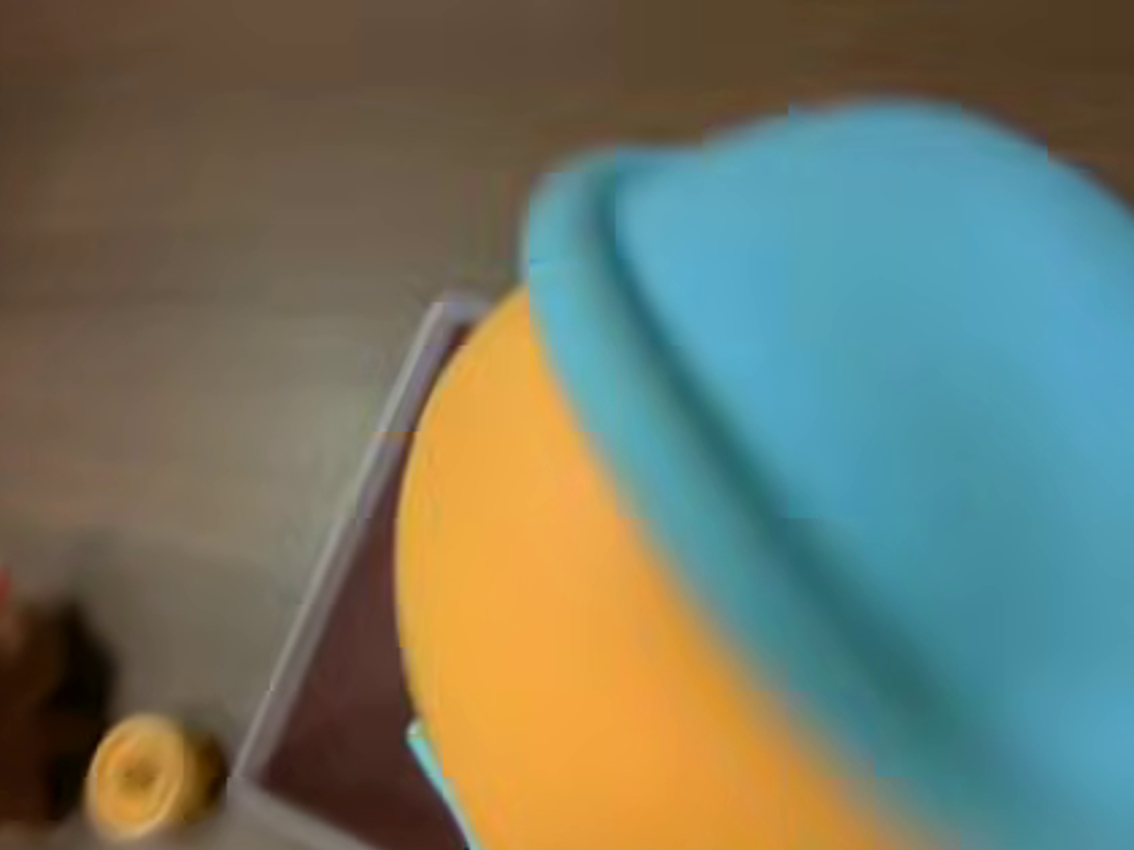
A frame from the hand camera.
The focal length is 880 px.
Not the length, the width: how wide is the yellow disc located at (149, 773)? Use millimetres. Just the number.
52
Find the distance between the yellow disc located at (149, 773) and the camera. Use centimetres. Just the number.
39.2
